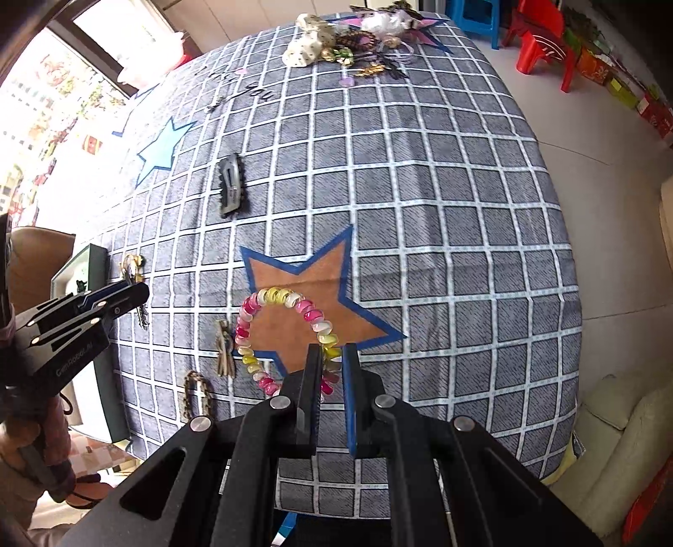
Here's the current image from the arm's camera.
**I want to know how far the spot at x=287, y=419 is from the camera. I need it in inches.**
2.9

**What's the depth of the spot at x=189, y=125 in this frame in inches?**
11.3

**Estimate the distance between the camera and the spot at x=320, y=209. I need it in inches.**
8.9

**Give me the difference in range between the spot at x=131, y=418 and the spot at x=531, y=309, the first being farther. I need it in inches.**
2.6

